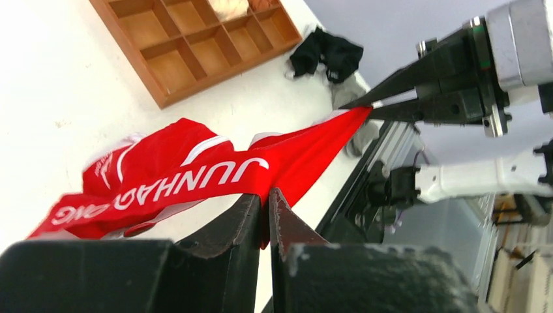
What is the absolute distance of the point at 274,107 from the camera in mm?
609

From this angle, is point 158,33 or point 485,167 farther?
point 158,33

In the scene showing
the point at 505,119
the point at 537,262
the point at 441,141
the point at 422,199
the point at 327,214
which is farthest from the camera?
the point at 537,262

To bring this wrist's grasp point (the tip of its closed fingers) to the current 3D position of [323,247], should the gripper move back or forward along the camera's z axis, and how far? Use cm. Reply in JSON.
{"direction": "back", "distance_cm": 11.6}

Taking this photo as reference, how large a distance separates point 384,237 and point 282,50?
0.502 meters

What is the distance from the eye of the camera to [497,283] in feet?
6.307

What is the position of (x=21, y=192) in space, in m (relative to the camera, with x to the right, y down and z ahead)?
(-0.336, 0.043, 0.369)

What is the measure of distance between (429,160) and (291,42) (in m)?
0.566

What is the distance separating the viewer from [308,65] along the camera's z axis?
64.1 centimetres

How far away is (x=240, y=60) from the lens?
0.541 meters

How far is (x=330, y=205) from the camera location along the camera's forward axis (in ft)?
2.078

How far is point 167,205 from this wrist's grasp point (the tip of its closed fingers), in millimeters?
60

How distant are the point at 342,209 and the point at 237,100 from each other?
1.102 ft

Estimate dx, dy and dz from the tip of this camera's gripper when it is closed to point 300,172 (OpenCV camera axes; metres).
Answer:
(0.020, -0.010, 0.019)

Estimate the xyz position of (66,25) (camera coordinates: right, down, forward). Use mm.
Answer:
(-329, -213, 439)

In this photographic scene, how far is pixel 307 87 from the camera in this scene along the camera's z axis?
67.0 cm

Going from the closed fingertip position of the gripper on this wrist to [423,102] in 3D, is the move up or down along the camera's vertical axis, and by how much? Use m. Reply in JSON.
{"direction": "up", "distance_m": 0.062}

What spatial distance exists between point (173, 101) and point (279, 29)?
1.059 ft

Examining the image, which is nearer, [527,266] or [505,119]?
[505,119]

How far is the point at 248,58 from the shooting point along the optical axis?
1.957 feet

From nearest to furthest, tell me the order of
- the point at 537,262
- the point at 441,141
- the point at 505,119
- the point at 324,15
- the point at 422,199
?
the point at 505,119, the point at 422,199, the point at 324,15, the point at 441,141, the point at 537,262

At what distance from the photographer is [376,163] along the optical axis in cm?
72.3

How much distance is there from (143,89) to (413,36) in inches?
24.52

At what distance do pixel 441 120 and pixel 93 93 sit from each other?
47.4 cm

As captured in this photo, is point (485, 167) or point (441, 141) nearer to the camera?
point (485, 167)

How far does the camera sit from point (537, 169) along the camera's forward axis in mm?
414

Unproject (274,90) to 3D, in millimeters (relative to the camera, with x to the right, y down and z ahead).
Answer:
(0, -151, 618)
